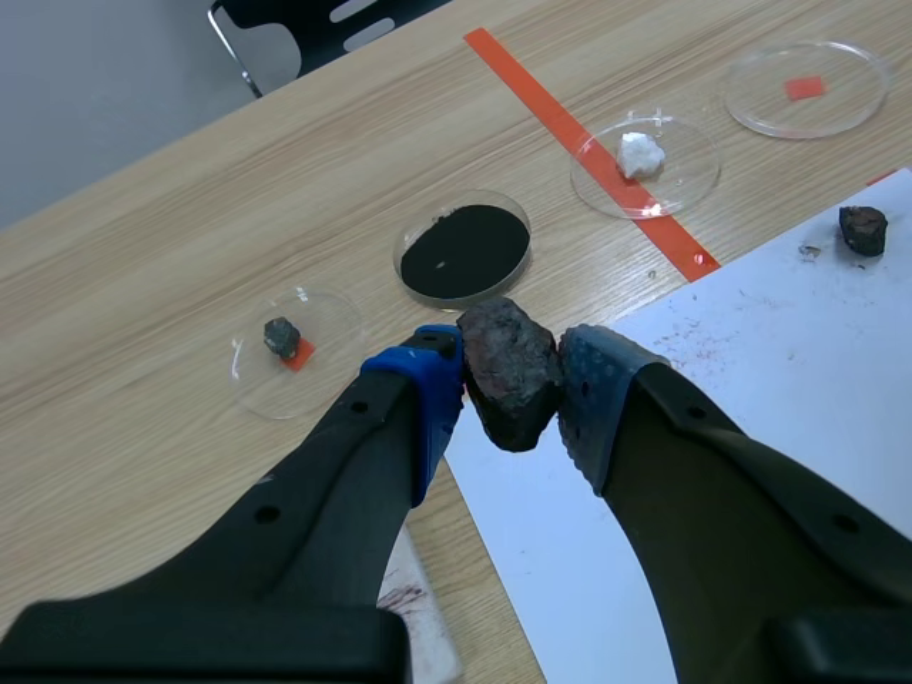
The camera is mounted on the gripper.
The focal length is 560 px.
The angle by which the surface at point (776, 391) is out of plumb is 89 degrees.
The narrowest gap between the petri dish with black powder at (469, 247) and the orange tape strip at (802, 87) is 0.19 meters.
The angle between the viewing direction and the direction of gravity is 35 degrees.
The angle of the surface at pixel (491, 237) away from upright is 87 degrees.
